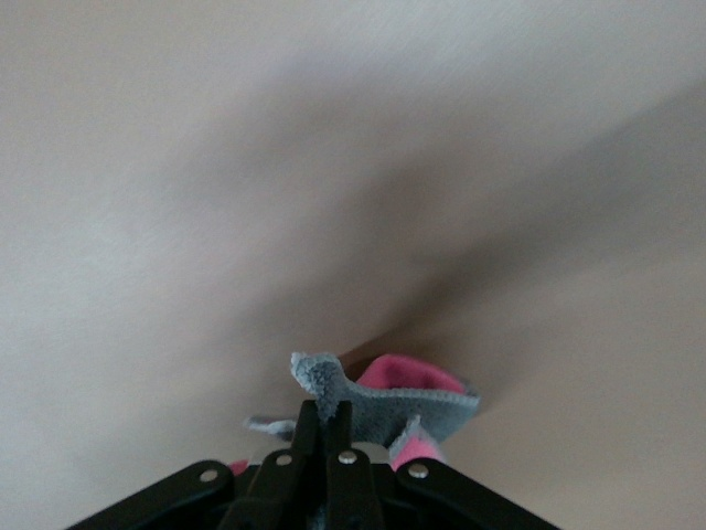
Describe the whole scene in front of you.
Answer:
The black jaws of the gripper reach in from the bottom edge, at a piece of fuzzy fabric that is grey on one side and pink on the other. Behind it is a plain, pale surface with soft, dark shadows stretching across it. Nothing else stands out in view.
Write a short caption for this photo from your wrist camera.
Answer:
Gripper with a grey and pink cloth
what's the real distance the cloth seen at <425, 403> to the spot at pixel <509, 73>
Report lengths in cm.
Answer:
Roughly 13.1 cm in a straight line.
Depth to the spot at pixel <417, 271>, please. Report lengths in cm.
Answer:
The camera is 19.7 cm from the spot at pixel <417, 271>.
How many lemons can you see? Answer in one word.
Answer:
Zero
